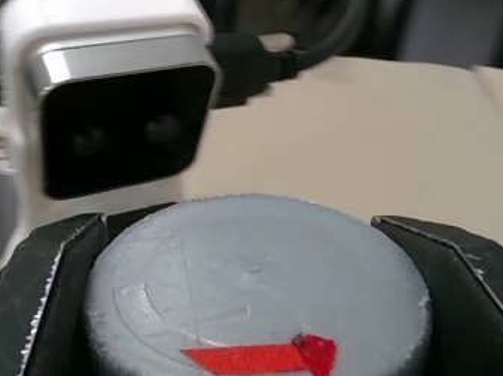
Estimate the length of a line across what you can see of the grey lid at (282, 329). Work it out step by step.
True span: about 4.2 cm
Endpoints: (88, 329), (429, 329)
Span in the image = 429 - 88 = 341 px
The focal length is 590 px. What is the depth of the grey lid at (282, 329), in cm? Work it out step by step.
Distance from the camera = focal length * true span / span in the image = 590 * 4.2 / 341 = 7.3 cm
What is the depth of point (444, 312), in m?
0.075
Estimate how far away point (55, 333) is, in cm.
6.6
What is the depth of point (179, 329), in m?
0.071
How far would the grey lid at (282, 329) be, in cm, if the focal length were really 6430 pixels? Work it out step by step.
Distance from the camera = focal length * true span / span in the image = 6430 * 4.2 / 341 = 79.2 cm
